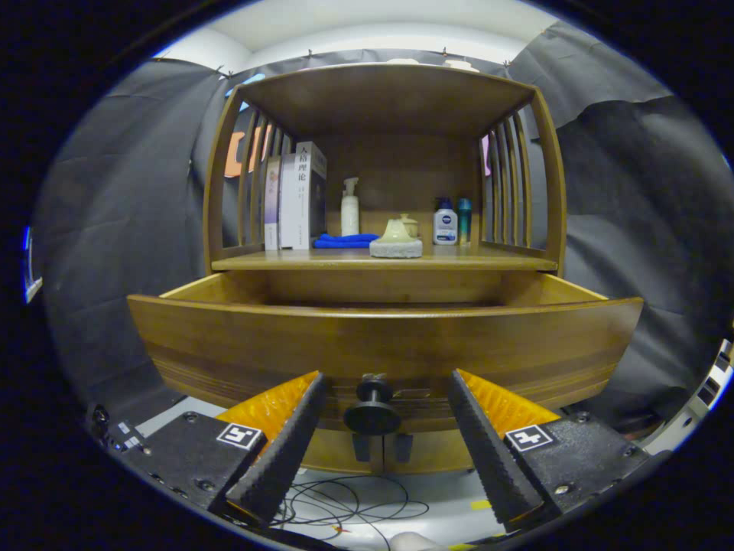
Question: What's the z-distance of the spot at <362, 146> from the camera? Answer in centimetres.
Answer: 59.3

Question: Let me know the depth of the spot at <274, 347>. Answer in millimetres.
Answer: 158

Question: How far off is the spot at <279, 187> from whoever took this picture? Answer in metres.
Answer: 0.473

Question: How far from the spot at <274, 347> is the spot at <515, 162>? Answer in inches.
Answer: 20.6

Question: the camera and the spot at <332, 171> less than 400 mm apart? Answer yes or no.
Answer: No

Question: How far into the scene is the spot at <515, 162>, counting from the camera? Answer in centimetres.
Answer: 37.4

